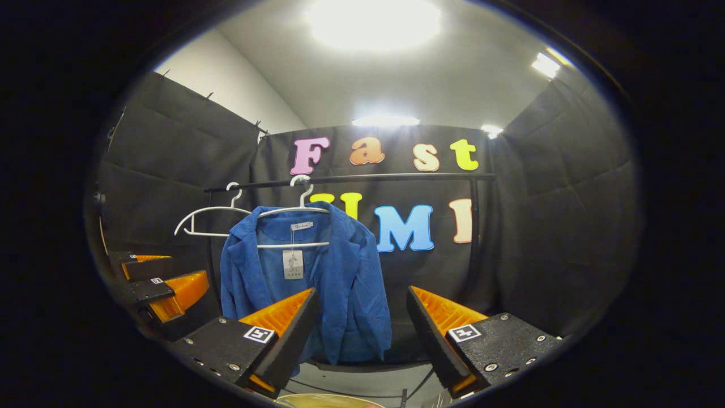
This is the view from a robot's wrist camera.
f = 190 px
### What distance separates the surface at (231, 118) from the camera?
88.5cm

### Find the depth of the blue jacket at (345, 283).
42.7cm

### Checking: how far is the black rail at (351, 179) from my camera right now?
40.8cm

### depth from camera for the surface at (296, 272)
39.9cm

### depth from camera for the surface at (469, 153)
106.3cm

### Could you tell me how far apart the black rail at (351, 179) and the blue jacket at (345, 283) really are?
29.5cm

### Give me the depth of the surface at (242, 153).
102.1cm

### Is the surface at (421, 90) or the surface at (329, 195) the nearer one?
the surface at (329, 195)

